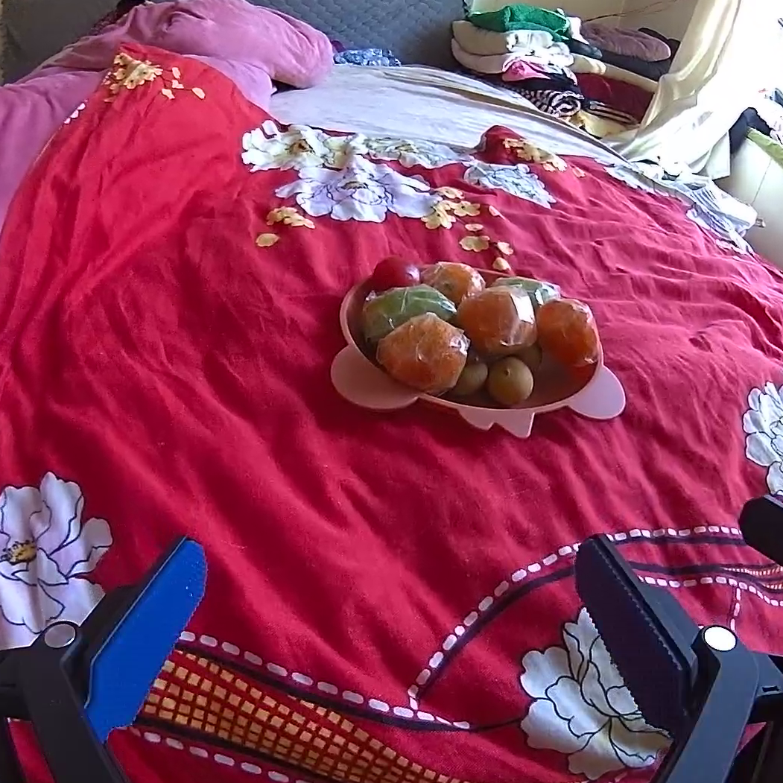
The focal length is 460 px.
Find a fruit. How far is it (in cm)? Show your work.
Pixel: (501, 320)
Opposite edges: (488, 288), (504, 355)
Apparent span = sqrt((504 - 488)^2 + (355 - 288)^2) = 69 px
Physical span ≈ 3.6 cm
Depth = focal length * physical span / apparent span = 460 * 3.6 / 69 = 24.0 cm
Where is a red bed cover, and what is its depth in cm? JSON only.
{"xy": [255, 463], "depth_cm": 19.2}
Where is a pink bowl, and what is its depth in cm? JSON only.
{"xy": [366, 381], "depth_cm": 22.1}
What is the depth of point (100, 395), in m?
0.203
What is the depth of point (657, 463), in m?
0.226
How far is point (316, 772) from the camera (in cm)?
12.1
